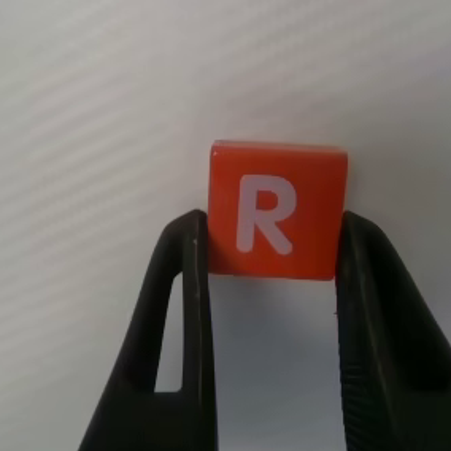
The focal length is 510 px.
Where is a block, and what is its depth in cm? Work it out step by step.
Location: (277, 181)
Edge pixels: (209, 207), (342, 214)
Size in the image = sqrt((342 - 209)^2 + (214 - 207)^2) = 133 px
Real size ≈ 2.9 cm
Depth = focal length * real size / size in the image = 510 * 2.9 / 133 = 11.1 cm
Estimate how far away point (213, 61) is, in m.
0.124
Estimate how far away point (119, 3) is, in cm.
12.1
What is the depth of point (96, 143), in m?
0.131
